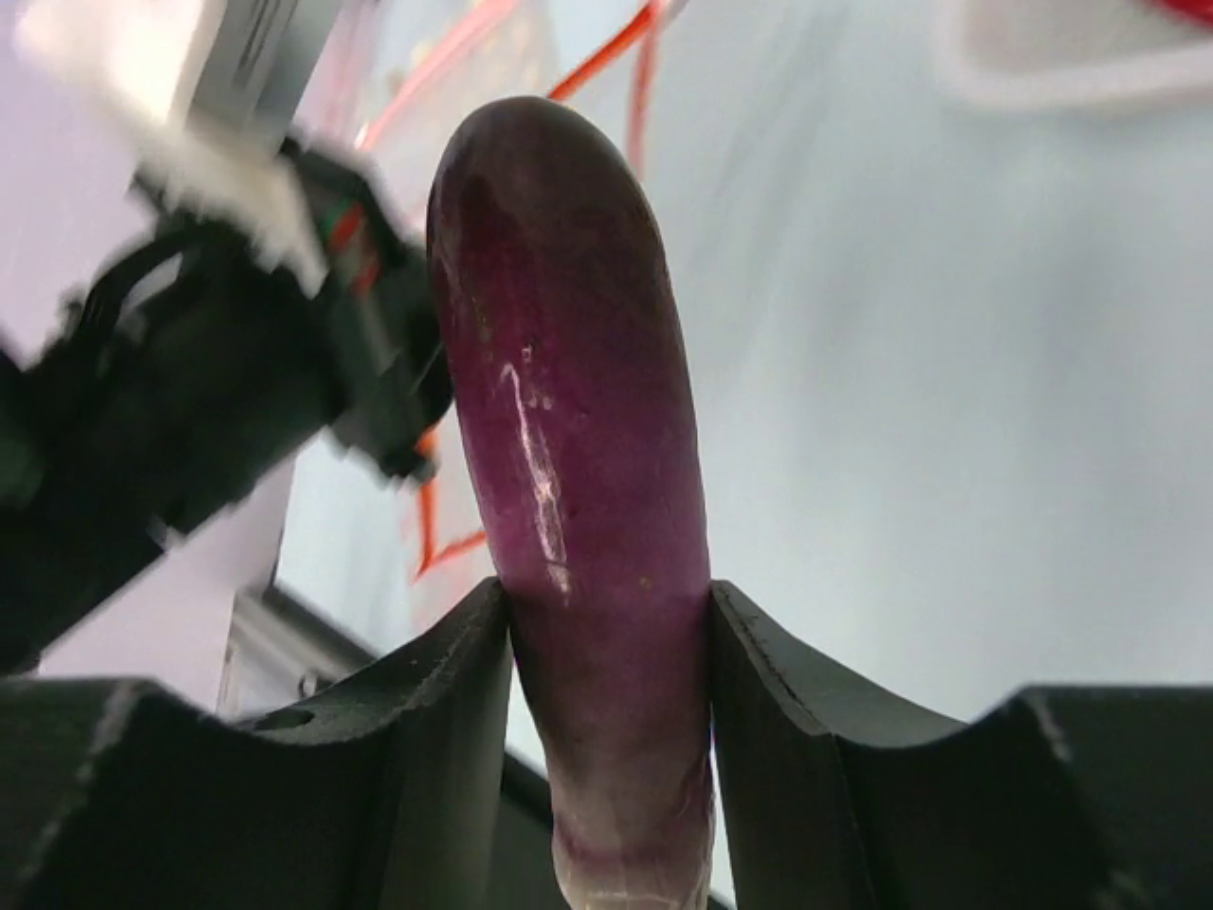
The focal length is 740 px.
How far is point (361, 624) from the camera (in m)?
0.696
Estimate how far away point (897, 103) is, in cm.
39.2
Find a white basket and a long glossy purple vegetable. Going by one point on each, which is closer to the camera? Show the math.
White basket: pixel (1009, 55), depth ≈ 35.8 cm
Long glossy purple vegetable: pixel (561, 336), depth ≈ 11.1 cm
Depths: 11.1 < 35.8
Closer to the camera: long glossy purple vegetable
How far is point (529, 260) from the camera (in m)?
0.110
